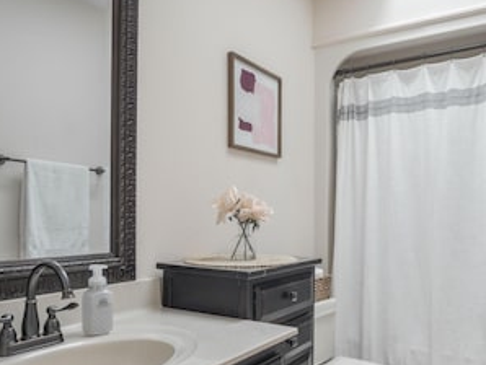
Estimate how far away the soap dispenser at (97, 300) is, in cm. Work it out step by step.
Opposite edges: (97, 263), (97, 336)
Actual size ≈ 19.9 cm
Size in pixels = 336 - 263 = 73 px
Focal length ≈ 410 px
Depth = focal length · actual size / size in pixels = 410 · 19.9 / 73 = 111.8 cm
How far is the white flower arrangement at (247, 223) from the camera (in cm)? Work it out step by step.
Opposite edges: (234, 187), (234, 260)
Actual size ≈ 27.8 cm
Size in pixels = 260 - 187 = 73 px
Depth = focal length · actual size / size in pixels = 410 · 27.8 / 73 = 156.1 cm
